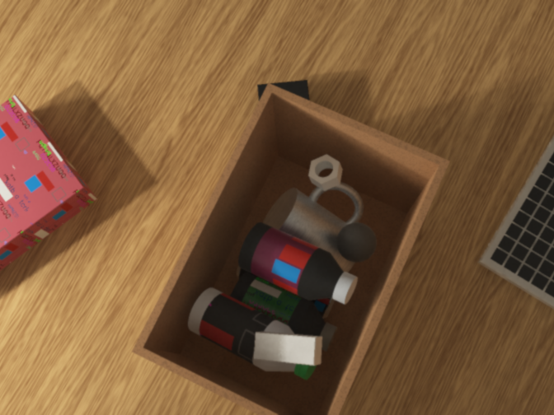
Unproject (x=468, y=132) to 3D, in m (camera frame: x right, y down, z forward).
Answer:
(0.254, -0.099, 0.941)

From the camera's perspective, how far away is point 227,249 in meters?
0.881

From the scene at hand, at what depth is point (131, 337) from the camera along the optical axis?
2.930ft

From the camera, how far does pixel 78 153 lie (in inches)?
37.45

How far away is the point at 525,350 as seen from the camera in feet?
2.869

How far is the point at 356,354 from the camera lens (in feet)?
2.181

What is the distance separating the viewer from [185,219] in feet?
3.037

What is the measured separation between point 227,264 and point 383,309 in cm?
28.6

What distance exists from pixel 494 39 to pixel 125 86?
508 millimetres

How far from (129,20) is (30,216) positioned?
12.34 inches

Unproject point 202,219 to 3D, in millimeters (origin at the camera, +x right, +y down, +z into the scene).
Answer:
(-73, 12, 699)

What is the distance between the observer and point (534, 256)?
0.883 m

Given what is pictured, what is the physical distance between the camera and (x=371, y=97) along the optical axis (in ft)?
3.138

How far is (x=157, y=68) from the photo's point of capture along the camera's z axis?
97.6 cm

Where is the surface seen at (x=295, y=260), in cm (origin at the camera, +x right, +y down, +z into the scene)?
(1.8, 5.3, 70.3)
